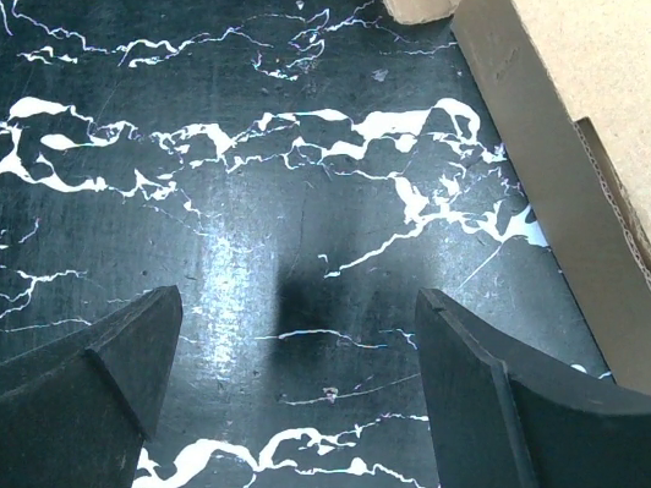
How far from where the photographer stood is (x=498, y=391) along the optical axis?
0.083 m

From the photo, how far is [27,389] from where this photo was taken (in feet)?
0.250

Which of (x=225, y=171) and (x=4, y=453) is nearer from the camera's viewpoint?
(x=4, y=453)

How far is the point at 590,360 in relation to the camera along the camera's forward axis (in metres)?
0.213

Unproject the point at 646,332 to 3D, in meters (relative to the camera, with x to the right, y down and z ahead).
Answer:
(0.101, 0.028, 0.167)

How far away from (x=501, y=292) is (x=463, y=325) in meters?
0.114

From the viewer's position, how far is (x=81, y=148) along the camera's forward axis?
0.230 metres

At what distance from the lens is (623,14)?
15.2 centimetres

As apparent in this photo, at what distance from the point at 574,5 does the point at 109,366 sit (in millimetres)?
156

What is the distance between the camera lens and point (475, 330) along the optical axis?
0.352 ft

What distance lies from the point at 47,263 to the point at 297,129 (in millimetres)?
125

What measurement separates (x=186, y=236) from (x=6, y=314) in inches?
3.51

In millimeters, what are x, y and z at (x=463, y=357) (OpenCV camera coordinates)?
(26, 22, 101)

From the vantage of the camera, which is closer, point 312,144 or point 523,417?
point 523,417

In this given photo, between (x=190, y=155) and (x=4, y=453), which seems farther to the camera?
(x=190, y=155)

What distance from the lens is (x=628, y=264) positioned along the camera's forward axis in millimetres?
159

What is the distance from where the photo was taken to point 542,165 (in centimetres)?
18.7

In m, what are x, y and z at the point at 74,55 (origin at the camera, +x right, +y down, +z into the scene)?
(-0.111, -0.083, 0.230)

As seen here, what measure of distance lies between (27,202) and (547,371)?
226 mm

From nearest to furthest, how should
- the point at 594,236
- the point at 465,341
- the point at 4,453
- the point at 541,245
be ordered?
the point at 4,453
the point at 465,341
the point at 594,236
the point at 541,245

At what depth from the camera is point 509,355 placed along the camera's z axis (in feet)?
0.307

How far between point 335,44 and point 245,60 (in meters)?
0.039

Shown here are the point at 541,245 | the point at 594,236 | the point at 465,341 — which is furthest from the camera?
the point at 541,245
